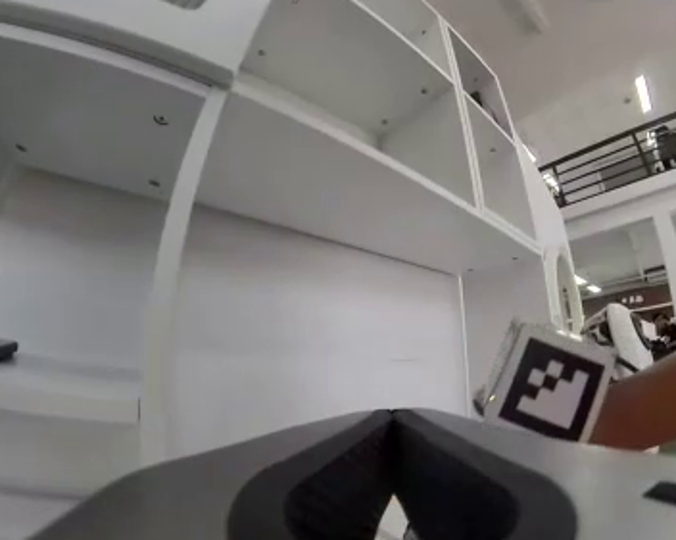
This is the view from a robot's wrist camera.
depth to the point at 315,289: 47.3 cm.
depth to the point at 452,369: 63.4 cm.
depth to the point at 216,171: 31.9 cm.
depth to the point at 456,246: 49.5 cm.
